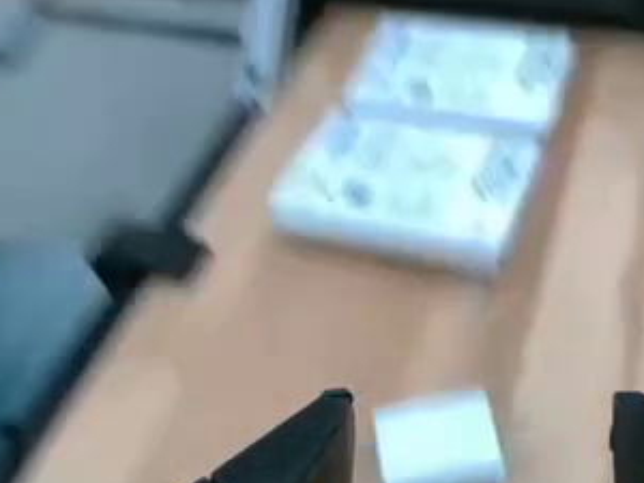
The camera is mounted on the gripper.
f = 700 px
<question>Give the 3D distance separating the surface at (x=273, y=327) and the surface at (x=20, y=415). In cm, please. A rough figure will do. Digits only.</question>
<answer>12</answer>
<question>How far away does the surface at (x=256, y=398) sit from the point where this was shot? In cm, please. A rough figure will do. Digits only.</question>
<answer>30</answer>
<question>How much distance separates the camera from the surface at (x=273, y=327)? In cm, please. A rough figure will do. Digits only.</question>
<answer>32</answer>
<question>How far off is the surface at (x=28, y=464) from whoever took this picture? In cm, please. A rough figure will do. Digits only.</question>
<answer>30</answer>
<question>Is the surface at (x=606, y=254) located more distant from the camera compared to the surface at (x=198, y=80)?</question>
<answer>No.</answer>
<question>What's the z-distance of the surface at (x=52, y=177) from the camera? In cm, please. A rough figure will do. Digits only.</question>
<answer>164</answer>
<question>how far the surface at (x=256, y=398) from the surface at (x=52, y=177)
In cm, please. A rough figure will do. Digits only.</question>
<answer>147</answer>
